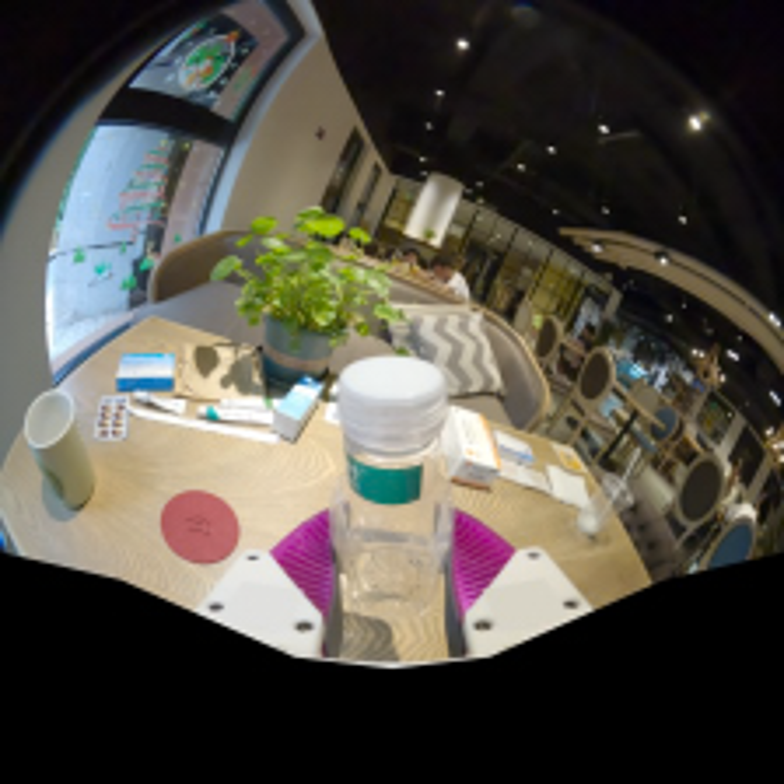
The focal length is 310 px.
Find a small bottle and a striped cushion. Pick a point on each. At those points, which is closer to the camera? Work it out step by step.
Small bottle: pixel (390, 512), depth ≈ 10.5 cm
Striped cushion: pixel (460, 344), depth ≈ 131.0 cm
Depths: 10.5 < 131.0
Closer to the camera: small bottle
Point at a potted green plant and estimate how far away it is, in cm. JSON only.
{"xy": [309, 299], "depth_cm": 42.6}
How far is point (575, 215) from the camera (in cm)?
370.6
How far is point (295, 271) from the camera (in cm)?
42.6
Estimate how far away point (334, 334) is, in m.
0.483
